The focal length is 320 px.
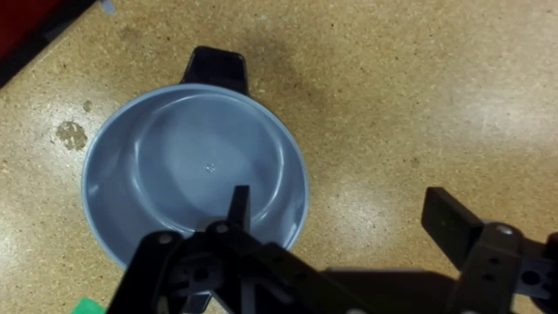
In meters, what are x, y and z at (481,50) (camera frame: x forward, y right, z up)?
(0.227, 0.143, 0.076)

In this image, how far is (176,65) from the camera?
207mm

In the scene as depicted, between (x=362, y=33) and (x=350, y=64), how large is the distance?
0.021 m

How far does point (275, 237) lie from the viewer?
0.223 m

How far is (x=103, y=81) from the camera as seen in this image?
8.09 inches

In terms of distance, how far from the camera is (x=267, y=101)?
220mm

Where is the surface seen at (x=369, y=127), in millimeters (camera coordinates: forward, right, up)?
(233, 66, 23)

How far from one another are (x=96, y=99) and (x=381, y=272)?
20.0 centimetres

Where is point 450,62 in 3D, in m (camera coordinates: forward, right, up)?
(0.227, 0.122, 0.068)

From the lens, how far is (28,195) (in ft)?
0.720

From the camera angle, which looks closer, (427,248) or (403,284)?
(403,284)

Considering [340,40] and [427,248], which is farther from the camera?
[427,248]

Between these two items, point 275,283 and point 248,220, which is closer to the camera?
point 275,283

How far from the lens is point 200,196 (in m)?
0.233

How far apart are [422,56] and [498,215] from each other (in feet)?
0.493

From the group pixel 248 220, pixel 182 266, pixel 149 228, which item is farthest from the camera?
pixel 149 228

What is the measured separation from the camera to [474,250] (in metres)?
0.097

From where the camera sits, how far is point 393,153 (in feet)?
0.789

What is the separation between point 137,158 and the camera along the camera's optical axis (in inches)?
8.68

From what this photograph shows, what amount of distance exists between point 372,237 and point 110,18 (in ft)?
0.789

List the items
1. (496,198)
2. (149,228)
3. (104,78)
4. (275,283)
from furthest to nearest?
1. (496,198)
2. (149,228)
3. (104,78)
4. (275,283)

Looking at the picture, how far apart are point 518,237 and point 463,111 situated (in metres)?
0.150

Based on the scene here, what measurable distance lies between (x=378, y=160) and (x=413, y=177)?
0.108 feet
